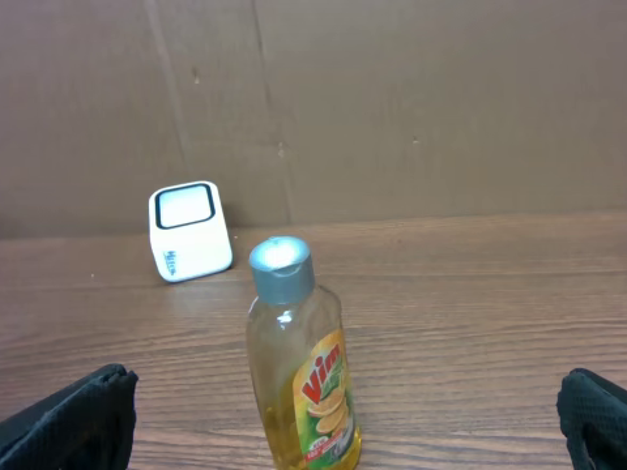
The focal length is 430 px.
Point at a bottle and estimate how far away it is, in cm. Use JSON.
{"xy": [293, 328], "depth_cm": 21.5}
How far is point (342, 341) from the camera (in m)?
0.241
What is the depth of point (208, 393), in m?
0.351
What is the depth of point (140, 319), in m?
0.460
